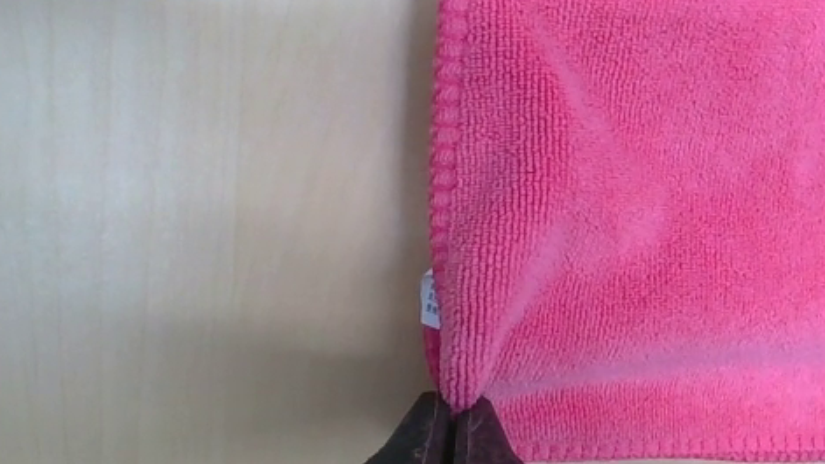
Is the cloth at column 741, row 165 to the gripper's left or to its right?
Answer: right
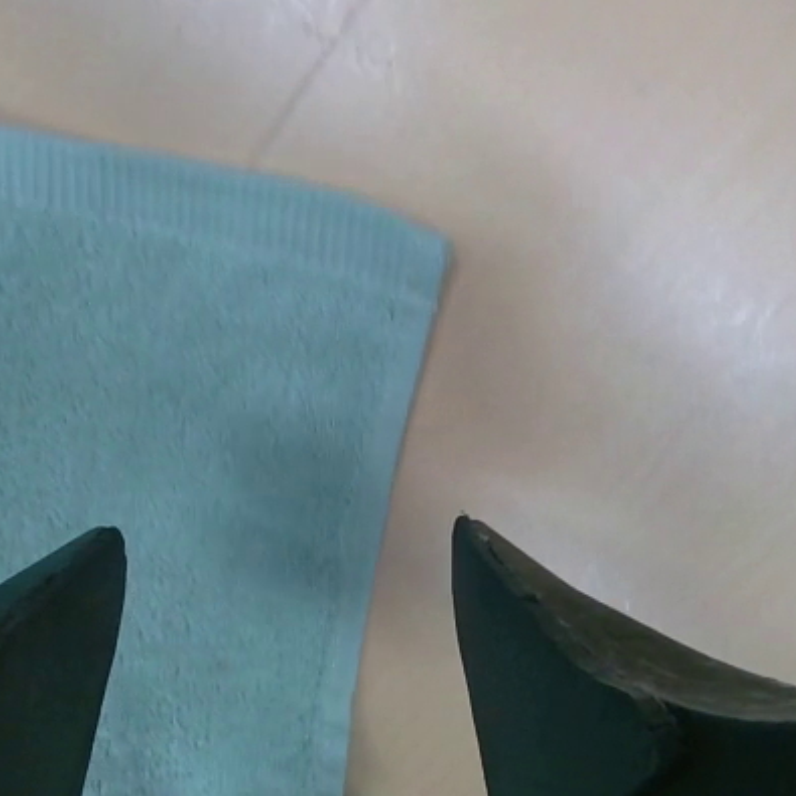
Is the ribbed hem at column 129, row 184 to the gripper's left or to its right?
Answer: left
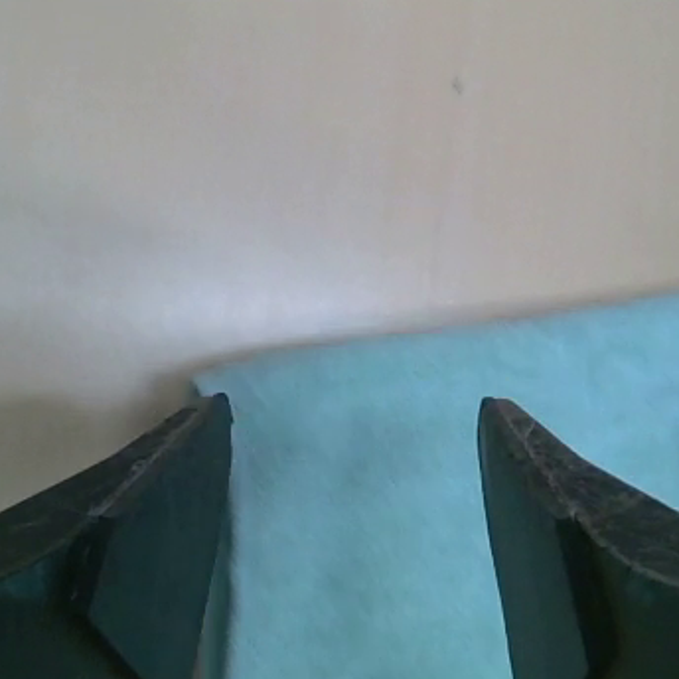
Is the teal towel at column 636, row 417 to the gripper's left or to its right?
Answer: right
